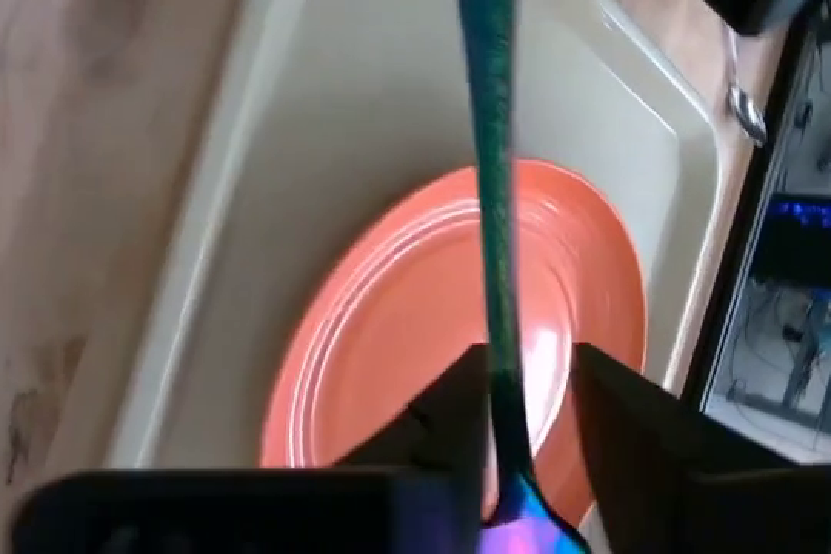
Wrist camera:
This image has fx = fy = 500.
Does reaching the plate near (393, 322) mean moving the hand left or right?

Left

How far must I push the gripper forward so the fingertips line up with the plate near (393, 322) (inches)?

~5.2 inches

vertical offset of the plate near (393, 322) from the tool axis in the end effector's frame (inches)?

Down 2.1 inches

